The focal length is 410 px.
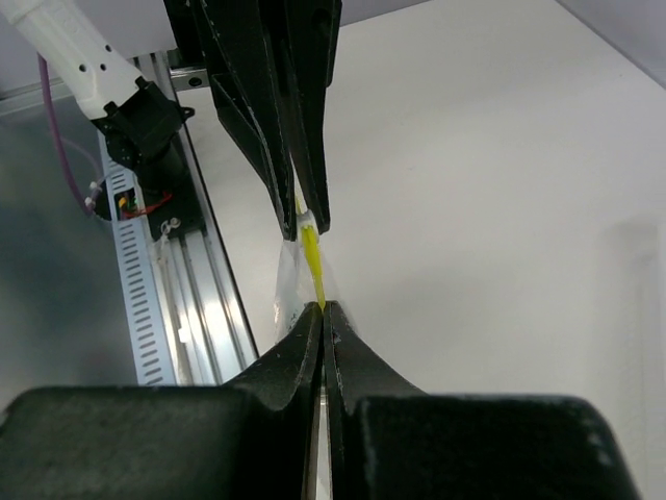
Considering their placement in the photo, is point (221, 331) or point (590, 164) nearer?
point (221, 331)

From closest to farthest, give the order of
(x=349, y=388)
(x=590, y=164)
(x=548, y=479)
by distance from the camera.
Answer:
(x=548, y=479) → (x=349, y=388) → (x=590, y=164)

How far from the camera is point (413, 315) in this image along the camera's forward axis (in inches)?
18.27

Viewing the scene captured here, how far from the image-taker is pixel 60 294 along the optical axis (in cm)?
49.9

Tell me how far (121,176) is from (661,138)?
777mm

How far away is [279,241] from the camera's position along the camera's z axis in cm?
52.2

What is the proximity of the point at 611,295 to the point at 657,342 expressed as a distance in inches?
2.48

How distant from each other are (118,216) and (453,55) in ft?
1.921

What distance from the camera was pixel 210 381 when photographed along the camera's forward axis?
437 millimetres

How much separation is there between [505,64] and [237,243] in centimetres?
52.5

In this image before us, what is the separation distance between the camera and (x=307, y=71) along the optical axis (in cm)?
15.0

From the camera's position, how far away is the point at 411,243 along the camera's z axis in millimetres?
510

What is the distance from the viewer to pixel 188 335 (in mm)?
463

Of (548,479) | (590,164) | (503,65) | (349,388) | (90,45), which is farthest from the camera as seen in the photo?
(503,65)

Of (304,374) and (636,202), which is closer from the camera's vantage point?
(304,374)

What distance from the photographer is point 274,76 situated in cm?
14.7

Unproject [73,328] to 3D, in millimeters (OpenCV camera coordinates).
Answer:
(-306, 89, 476)

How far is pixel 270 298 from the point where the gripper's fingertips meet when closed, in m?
0.343

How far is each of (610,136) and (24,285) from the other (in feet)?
2.681

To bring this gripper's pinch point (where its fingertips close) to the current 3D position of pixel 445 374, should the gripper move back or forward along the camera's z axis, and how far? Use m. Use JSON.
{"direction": "forward", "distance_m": 0.282}

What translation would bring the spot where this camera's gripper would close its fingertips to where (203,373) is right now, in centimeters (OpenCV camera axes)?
(-13.7, 11.0, 29.3)

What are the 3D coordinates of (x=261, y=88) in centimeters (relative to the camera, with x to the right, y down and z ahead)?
(-2.6, -6.0, 14.7)

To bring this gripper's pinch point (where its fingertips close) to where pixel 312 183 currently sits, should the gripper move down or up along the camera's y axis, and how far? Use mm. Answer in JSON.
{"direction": "up", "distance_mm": 48}

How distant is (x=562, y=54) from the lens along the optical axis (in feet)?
2.207

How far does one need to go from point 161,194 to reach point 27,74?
1.212 feet

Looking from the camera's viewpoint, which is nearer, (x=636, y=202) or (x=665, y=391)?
(x=665, y=391)

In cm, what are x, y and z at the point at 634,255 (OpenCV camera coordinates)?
(36.4, 0.3, 48.7)
